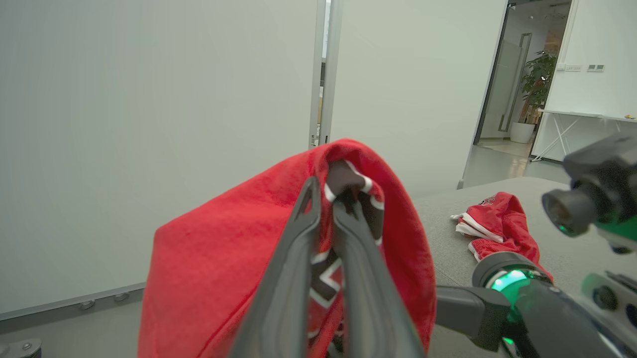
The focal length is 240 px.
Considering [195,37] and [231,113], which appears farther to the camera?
[231,113]

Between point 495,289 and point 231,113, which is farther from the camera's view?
point 231,113

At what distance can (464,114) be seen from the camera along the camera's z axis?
49.61 inches

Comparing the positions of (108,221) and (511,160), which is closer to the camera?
(108,221)

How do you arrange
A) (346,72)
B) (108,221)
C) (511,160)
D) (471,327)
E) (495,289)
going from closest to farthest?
(471,327)
(495,289)
(108,221)
(346,72)
(511,160)

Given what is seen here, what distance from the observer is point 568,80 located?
298.7cm

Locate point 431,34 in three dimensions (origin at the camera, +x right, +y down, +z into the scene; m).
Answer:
(0.458, -0.556, 0.979)

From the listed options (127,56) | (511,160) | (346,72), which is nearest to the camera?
(127,56)

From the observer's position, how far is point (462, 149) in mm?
1345

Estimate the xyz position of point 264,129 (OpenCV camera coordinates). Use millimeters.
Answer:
(-165, -125, 747)

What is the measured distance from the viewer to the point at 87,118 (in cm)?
52.6

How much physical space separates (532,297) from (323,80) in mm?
793

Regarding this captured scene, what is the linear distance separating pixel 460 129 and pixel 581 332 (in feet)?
4.523

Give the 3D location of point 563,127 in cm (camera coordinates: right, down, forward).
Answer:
(324.0, -56.6, 310.0)

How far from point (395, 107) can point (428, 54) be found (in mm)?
268

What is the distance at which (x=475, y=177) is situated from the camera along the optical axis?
253.4 centimetres

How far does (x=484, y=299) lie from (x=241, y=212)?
0.131 metres

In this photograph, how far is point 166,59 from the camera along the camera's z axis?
572 mm

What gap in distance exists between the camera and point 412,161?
1.148 metres

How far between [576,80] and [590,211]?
441.1 centimetres

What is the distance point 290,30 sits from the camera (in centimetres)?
70.1

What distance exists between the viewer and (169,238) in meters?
0.118

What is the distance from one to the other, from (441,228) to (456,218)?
0.186 ft
